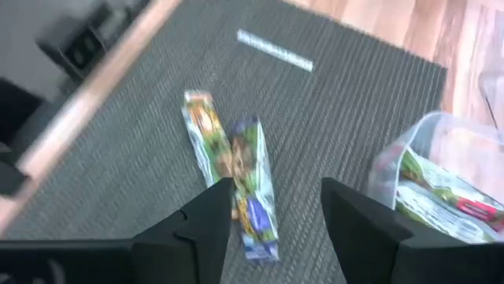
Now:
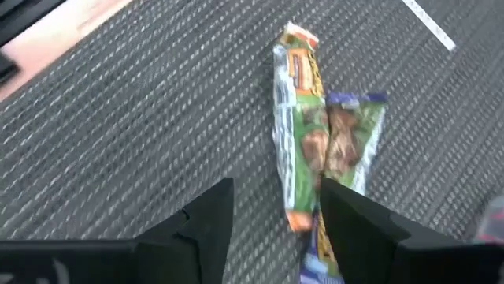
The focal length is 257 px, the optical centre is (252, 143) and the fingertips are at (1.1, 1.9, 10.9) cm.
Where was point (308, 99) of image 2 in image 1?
[212, 135]
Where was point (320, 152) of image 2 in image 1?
[227, 166]
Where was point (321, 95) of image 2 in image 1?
[221, 130]
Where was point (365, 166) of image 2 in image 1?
[263, 164]
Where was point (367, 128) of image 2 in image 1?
[252, 140]
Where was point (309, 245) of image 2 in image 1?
[241, 228]
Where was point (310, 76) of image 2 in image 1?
[209, 121]
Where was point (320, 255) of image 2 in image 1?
[246, 231]
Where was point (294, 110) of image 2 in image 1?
[204, 146]
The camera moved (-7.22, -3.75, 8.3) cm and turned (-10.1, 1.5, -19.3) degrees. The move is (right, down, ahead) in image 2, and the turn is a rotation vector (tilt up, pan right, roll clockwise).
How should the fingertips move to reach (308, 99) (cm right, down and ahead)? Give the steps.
Same point in image 1: (212, 135)
Lens distortion: small
Without the rotation = (212, 135) rotated by (10.1, -1.5, 19.3) degrees = (217, 75)
Disparity in x = 217 − 308 = -91 px
Pixels from centre = 217 − 252 = -35 px
Depth = (focal length × move right − pixels from centre × move ahead) / disparity = (257 × (-7.22) − (-35) × 8.3) / (-91) = (-1855.54 − (-290.5)) / (-91) = -1565.04 / (-91) = 17.2 cm
Right of the camera = (x − centre x) × depth / focal length = (308 − 252) × 17.2 / 257 = 3.7 cm
Down from the camera = (y − centre y) × depth / focal length = (99 − 143) × 17.2 / 257 = -2.9 cm
Offset = (right, down, depth) − fingertips = (3.7, -2.9, 17.2) − (1.1, 1.9, 10.9) = (2.6, -4.8, 6.3) cm
Would the fingertips close on that exact spot? no
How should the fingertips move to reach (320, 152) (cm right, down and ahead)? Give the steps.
Same point in image 1: (227, 166)
Lens distortion: small
Without the rotation = (227, 166) rotated by (10.1, -1.5, 19.3) degrees = (222, 111)
Disparity in x = 222 − 320 = -98 px
Pixels from centre = 222 − 252 = -30 px
Depth = (focal length × move right − pixels from centre × move ahead) / disparity = (257 × (-7.22) − (-30) × 8.3) / (-98) = (-1855.54 − (-249)) / (-98) = -1606.54 / (-98) = 16.4 cm
Right of the camera = (x − centre x) × depth / focal length = (320 − 252) × 16.4 / 257 = 4.3 cm
Down from the camera = (y − centre y) × depth / focal length = (152 − 143) × 16.4 / 257 = 0.6 cm
Offset = (right, down, depth) − fingertips = (4.3, 0.6, 16.4) − (1.1, 1.9, 10.9) = (3.2, -1.3, 5.5) cm
Would the fingertips close on that exact spot? no
